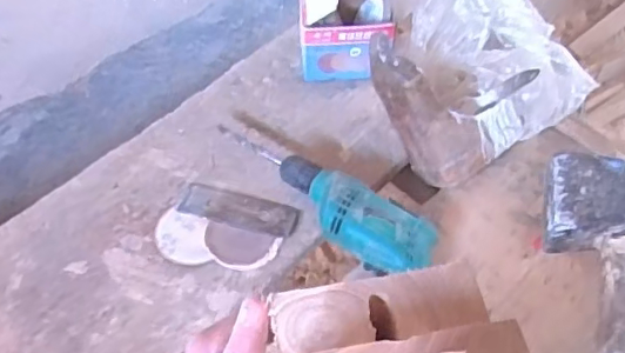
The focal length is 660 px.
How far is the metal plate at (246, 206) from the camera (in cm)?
86.6
